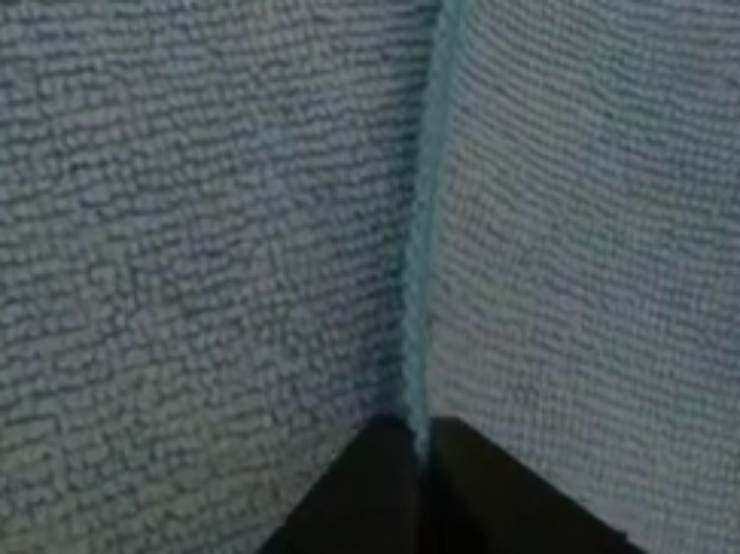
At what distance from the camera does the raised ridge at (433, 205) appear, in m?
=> 0.123
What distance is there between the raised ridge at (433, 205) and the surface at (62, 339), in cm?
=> 4.9
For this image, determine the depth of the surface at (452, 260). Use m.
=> 0.123
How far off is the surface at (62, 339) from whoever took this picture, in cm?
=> 9.7
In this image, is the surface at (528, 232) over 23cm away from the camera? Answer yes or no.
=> No.
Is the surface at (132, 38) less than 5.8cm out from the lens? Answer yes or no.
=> No.
